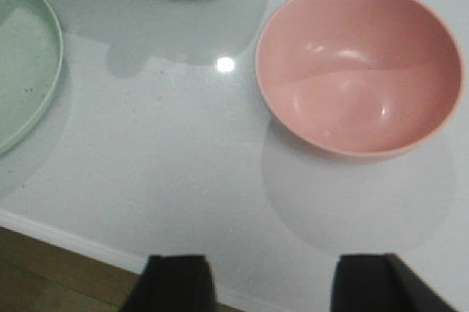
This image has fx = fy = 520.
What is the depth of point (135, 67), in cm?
40.2
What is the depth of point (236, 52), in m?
0.41
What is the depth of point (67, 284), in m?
1.11
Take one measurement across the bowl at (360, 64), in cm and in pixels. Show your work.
Actual span ≈ 13.4 cm
Edges: (256, 65), (463, 72)
Span in pixels = sqrt((463 - 256)^2 + (72 - 65)^2) = 207 px
